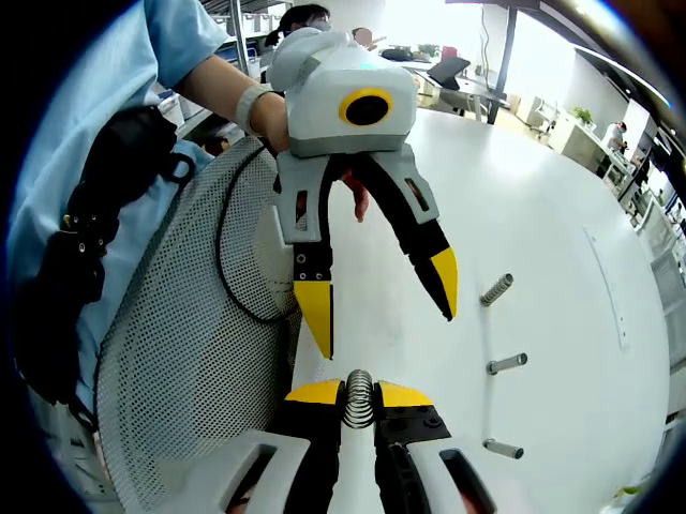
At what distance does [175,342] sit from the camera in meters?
0.145

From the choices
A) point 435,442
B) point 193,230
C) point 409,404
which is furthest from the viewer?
point 193,230

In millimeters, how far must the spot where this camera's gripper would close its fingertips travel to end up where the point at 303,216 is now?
101

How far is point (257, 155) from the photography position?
0.716 feet

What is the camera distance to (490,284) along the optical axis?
0.835 feet

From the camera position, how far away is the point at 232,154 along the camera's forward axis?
0.633ft

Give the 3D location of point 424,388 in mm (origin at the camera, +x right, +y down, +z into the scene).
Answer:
(71, 114, 199)

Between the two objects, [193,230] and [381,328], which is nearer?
[193,230]

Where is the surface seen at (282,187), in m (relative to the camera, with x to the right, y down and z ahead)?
(-0.043, -0.052, 0.126)

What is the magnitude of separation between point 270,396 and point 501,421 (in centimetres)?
26.1

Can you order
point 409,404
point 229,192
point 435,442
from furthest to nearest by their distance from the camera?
1. point 229,192
2. point 409,404
3. point 435,442

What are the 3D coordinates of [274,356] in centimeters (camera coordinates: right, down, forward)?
(-9.0, 9.4, 23.9)

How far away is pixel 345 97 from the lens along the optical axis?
83mm

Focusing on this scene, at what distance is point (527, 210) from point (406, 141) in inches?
11.46

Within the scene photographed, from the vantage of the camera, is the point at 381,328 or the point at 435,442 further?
the point at 381,328

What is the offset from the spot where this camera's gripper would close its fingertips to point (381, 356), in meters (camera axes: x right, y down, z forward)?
(0.023, 0.021, 0.093)

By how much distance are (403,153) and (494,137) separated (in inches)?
23.69

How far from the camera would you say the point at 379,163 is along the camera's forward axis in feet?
0.448

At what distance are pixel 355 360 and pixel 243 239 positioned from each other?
170 millimetres

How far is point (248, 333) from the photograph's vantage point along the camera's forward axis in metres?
0.215

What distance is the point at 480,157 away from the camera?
0.409 meters

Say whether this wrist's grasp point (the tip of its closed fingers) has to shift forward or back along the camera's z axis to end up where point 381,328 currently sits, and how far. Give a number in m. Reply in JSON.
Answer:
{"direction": "forward", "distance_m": 0.107}

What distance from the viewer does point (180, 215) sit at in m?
0.155

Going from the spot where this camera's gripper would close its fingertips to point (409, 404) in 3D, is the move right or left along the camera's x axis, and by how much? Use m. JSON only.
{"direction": "right", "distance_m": 0.019}

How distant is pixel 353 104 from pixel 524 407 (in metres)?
0.321

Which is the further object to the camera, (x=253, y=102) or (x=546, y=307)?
(x=546, y=307)

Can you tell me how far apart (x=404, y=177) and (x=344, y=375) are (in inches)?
7.22
